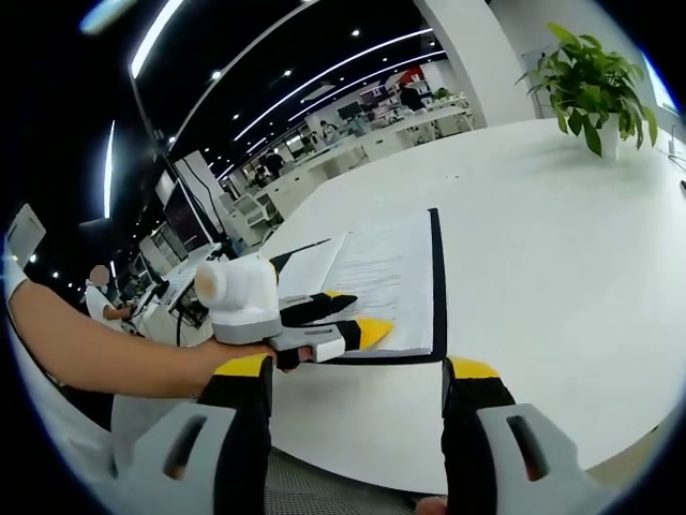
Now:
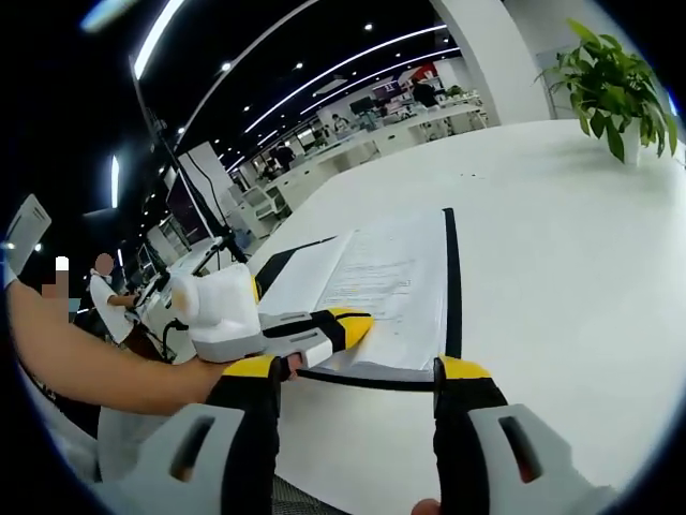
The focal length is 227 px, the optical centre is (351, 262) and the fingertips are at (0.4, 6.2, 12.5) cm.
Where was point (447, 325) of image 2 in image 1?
[434, 311]
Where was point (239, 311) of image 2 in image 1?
[262, 296]
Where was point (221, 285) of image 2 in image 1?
[246, 270]
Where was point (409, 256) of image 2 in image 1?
[399, 253]
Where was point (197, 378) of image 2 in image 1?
[215, 359]
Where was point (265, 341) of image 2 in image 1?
[281, 328]
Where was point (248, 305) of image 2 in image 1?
[270, 290]
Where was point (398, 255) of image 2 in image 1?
[388, 252]
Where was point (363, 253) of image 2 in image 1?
[357, 252]
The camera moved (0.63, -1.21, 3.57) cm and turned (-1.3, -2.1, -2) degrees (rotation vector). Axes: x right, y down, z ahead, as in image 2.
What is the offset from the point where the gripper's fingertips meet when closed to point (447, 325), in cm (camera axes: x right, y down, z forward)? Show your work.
In image 1: (434, 311)
Lens distortion: too large to triangulate
Depth by eye ≈ 20.9 cm
Right of the camera ≈ 9.7 cm
Down from the camera ≈ 6.4 cm
From the fingertips = (right, down, depth) − fingertips = (9.7, 6.4, 20.9) − (0.4, 6.2, 12.5) = (9.3, 0.2, 8.4) cm
Between the fingers? no
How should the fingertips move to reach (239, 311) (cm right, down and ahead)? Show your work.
In image 1: (262, 296)
Lens distortion: too large to triangulate
Depth by eye ≈ 15.8 cm
Right of the camera ≈ -8.7 cm
Down from the camera ≈ 3.9 cm
From the fingertips = (right, down, depth) − fingertips = (-8.7, 3.9, 15.8) − (0.4, 6.2, 12.5) = (-9.1, -2.3, 3.3) cm
Between the fingers? no
